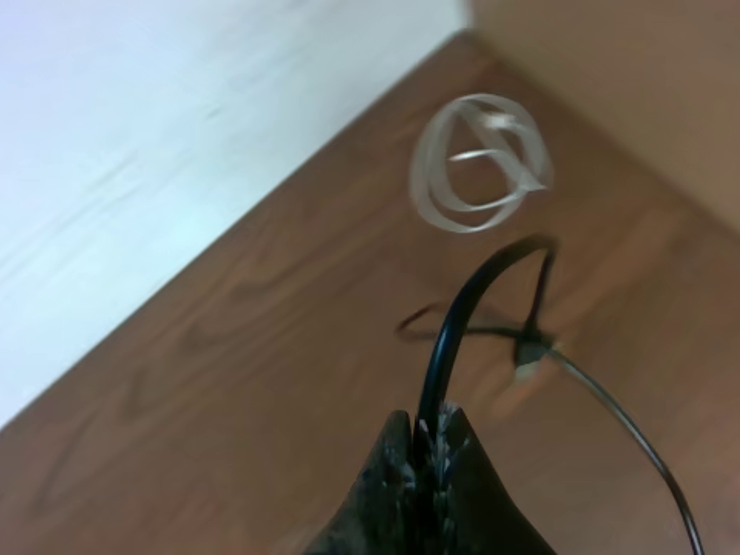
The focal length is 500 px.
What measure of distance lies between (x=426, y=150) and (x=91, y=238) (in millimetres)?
339

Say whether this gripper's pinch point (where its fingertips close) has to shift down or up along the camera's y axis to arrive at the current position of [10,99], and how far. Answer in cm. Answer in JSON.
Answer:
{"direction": "up", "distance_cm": 15.7}

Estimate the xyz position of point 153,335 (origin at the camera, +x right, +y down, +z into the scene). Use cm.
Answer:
(-23.7, 6.4, 57.3)

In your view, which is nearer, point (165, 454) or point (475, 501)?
point (475, 501)

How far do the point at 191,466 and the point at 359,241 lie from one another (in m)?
0.28

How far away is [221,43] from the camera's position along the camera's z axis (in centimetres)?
42.0

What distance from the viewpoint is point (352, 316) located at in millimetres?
507

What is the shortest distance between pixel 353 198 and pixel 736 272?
37.4cm

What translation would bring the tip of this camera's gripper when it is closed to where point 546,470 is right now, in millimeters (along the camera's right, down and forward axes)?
(141, 129, 316)

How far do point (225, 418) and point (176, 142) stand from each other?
0.884 ft

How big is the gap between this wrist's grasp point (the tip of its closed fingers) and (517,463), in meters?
0.37

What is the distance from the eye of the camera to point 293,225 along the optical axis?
1.843 ft

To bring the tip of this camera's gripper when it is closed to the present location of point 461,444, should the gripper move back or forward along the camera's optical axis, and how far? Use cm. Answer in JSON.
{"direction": "back", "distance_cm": 1.9}

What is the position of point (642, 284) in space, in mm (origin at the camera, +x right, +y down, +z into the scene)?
(245, 6, 429)

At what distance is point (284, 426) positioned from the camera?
0.49 meters

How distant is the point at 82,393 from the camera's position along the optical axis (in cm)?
57.8

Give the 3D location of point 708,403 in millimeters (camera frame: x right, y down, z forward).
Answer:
(278, 103, 386)

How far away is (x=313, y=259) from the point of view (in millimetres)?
541

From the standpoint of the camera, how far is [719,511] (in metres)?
0.36

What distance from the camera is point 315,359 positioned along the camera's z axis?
50.6cm

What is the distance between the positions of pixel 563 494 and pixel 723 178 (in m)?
0.29

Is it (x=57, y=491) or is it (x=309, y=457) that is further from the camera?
(x=57, y=491)

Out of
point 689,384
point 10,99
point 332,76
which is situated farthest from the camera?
point 332,76

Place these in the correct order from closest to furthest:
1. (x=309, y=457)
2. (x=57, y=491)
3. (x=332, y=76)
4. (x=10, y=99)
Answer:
(x=10, y=99) → (x=309, y=457) → (x=332, y=76) → (x=57, y=491)

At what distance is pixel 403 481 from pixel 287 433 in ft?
1.48

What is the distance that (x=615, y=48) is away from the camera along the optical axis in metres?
0.39
